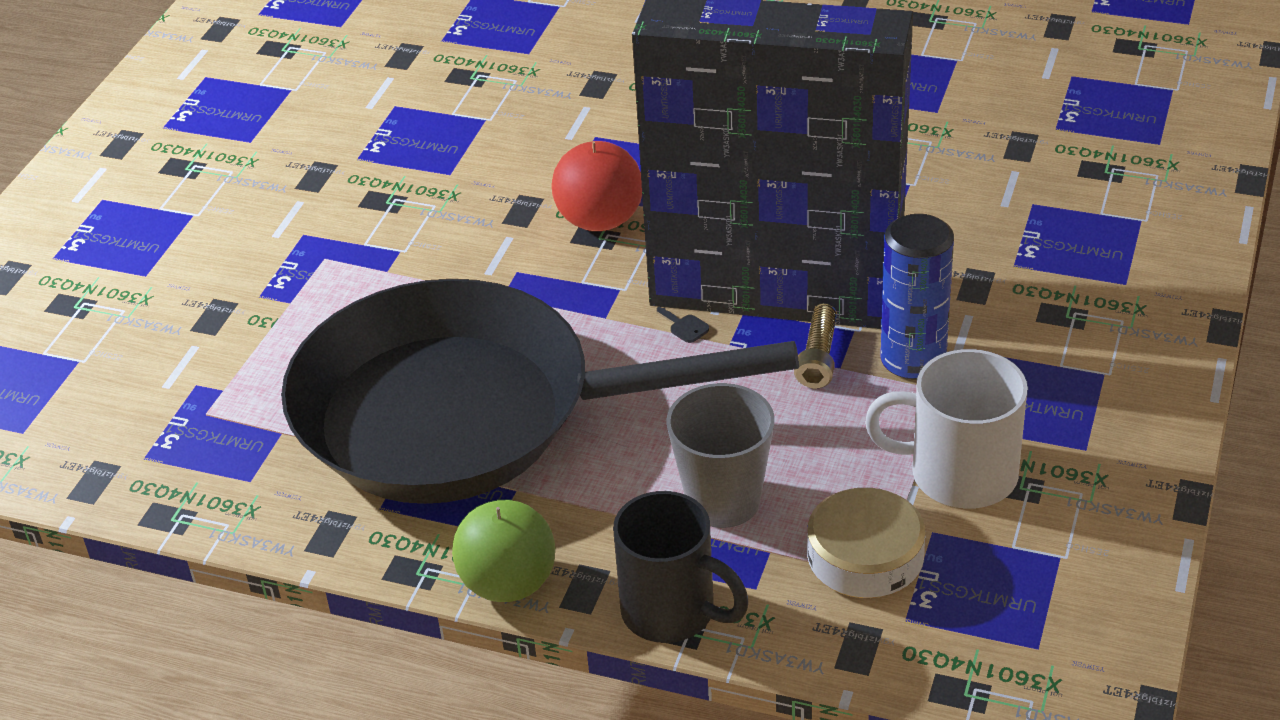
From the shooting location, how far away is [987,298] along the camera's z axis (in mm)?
1706

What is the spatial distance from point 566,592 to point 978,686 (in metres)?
0.30

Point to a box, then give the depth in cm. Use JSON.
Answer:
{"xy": [771, 154], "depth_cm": 158.8}

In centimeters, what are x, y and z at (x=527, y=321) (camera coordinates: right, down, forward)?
(-9.2, -3.2, 167.1)

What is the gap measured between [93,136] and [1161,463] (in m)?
1.05

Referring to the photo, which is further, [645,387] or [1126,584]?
[645,387]

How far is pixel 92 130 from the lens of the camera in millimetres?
1959

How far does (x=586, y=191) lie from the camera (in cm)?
175.1

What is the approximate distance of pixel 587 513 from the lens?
1546 millimetres

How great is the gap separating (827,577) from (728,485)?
98mm

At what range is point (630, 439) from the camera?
1.60 metres

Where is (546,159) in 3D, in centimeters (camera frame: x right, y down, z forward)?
(-8.7, -18.6, 188.5)

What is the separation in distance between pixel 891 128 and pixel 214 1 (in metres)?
0.88

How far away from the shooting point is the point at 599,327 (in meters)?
1.70

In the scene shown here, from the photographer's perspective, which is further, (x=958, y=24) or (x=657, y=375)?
(x=958, y=24)

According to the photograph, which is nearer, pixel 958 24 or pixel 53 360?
pixel 53 360

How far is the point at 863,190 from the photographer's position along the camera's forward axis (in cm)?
159.2

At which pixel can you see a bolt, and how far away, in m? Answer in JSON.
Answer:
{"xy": [818, 349], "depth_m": 1.622}

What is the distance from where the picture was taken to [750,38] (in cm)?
152.7
